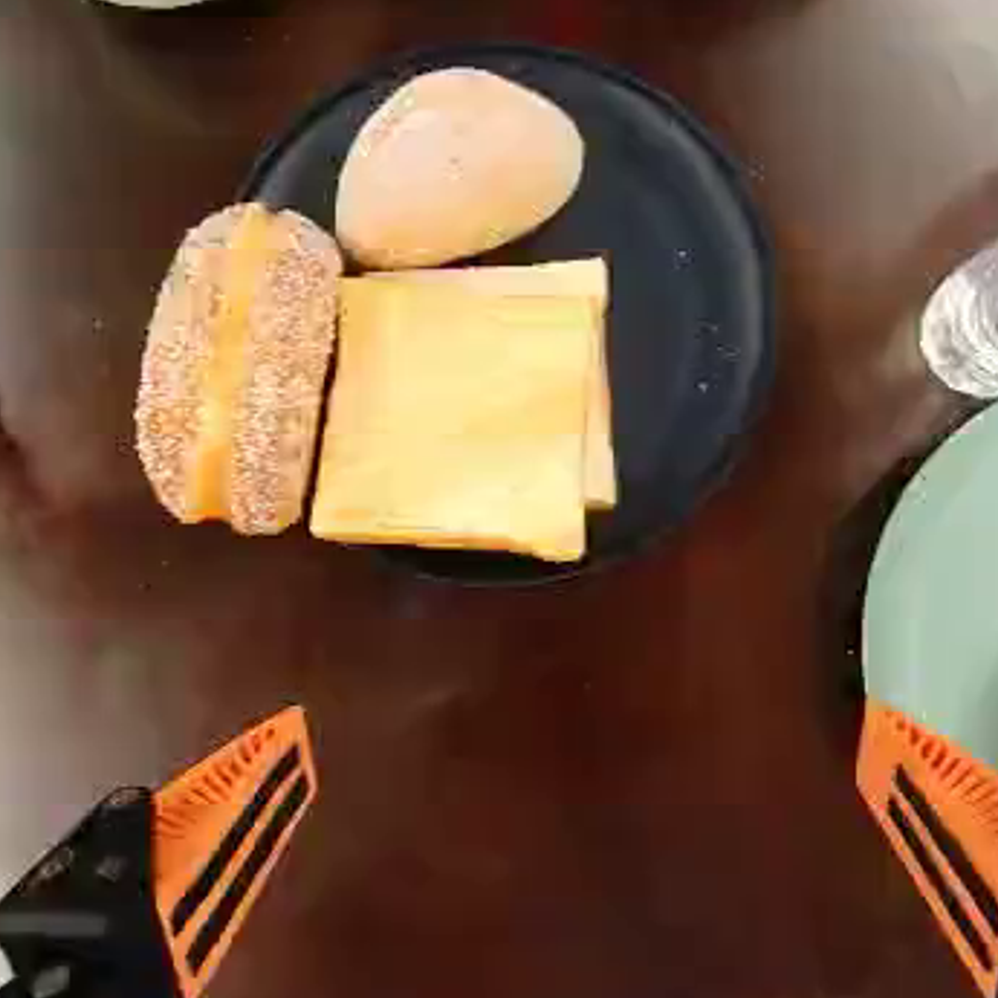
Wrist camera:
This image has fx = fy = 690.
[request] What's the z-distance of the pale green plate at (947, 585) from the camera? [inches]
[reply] About 12.3 inches.
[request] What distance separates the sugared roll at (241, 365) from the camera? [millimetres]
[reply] About 250 millimetres.
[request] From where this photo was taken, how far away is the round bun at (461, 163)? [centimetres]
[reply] About 27.9 centimetres.
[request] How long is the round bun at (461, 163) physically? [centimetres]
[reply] About 10.7 centimetres.
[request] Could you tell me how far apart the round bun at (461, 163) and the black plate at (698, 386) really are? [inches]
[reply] About 5.4 inches.
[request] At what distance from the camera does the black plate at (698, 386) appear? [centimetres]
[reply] About 32.1 centimetres.
